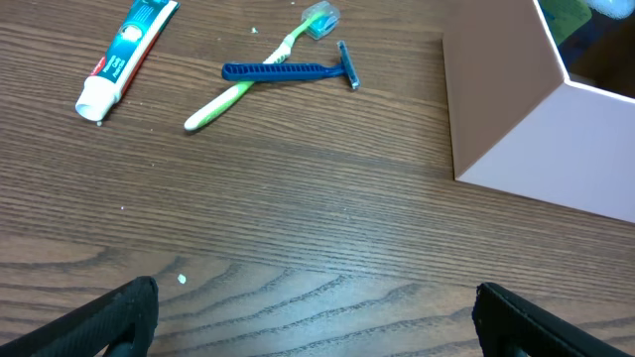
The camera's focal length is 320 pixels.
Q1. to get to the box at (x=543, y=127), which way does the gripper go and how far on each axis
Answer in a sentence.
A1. The fingertips will meet the box after a gripper-frame move of 13.1 centimeters to the right, 1.8 centimeters up and 11.0 centimeters forward.

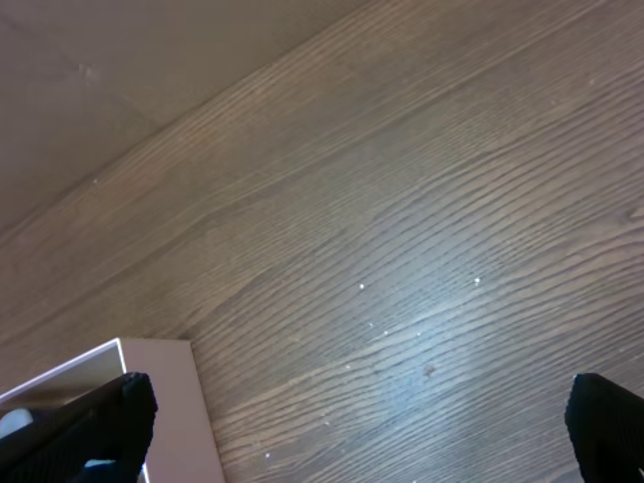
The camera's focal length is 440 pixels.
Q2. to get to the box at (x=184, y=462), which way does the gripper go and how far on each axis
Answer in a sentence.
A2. The fingertips will meet the box after a gripper-frame move of 15.8 centimeters to the left, 28.1 centimeters down and 20.4 centimeters forward.

